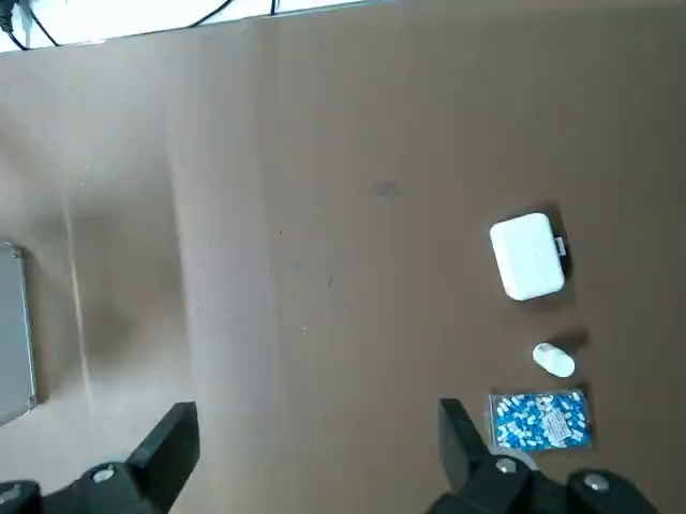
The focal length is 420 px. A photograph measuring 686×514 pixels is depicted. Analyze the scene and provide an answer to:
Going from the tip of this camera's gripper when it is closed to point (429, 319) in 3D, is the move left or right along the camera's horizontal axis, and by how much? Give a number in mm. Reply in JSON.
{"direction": "right", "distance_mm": 129}

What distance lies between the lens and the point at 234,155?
1.937ft

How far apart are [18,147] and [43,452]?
45.5cm

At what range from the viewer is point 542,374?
0.584 m

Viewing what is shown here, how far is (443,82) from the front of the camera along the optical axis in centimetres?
57.5

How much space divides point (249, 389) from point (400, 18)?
0.568m

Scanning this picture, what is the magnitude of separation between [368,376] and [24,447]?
0.528 meters

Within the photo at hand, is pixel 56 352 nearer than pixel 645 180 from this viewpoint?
No

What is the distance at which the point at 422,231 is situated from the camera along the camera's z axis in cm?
58.4

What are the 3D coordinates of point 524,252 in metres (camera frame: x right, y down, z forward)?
(0.238, -0.009, 0.547)

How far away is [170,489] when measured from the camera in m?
0.119

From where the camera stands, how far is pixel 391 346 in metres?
0.591

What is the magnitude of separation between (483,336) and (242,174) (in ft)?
1.355

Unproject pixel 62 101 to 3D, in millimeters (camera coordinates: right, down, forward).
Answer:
(-409, -229, 598)

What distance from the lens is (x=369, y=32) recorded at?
22.71 inches

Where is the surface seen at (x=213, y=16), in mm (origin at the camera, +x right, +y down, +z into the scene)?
(-187, -348, 591)

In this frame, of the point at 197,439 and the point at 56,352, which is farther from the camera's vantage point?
the point at 56,352

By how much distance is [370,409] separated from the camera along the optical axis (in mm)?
595

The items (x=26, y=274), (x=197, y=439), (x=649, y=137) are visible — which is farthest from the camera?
(x=26, y=274)

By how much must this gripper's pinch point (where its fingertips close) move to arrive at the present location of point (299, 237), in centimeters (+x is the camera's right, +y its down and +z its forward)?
(-5.5, -8.5, 43.5)

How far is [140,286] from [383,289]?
352 mm

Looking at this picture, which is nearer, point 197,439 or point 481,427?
point 197,439

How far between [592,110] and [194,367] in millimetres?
670

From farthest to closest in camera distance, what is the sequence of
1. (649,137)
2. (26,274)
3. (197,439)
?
1. (26,274)
2. (649,137)
3. (197,439)

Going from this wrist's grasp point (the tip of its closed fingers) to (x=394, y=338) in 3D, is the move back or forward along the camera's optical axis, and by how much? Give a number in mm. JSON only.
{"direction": "forward", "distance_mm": 435}

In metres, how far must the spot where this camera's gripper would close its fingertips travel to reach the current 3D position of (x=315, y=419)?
0.478

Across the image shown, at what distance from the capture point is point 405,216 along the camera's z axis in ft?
1.916
